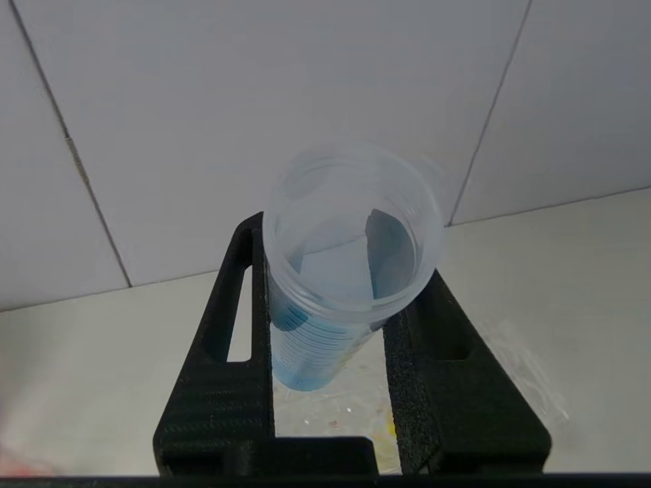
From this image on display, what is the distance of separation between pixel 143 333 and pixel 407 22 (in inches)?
15.41

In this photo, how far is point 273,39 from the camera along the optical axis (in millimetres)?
339

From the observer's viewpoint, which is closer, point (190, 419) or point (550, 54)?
point (190, 419)

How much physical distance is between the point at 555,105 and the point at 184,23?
39.0 cm

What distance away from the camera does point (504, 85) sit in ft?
1.460

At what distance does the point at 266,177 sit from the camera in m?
0.435

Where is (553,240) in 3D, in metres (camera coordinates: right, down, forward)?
(0.288, -0.004, 0.583)

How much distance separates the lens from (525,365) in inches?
18.05

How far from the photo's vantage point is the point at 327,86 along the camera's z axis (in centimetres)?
38.3

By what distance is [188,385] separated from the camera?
2.89 inches

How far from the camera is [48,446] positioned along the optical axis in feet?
1.201

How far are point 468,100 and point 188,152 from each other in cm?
27.7

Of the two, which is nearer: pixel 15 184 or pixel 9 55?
pixel 9 55

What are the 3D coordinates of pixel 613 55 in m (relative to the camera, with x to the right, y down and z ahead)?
(0.288, -0.190, 0.463)

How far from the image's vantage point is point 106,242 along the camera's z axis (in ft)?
1.400

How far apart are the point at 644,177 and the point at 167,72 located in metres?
0.644

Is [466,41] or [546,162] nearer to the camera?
[466,41]
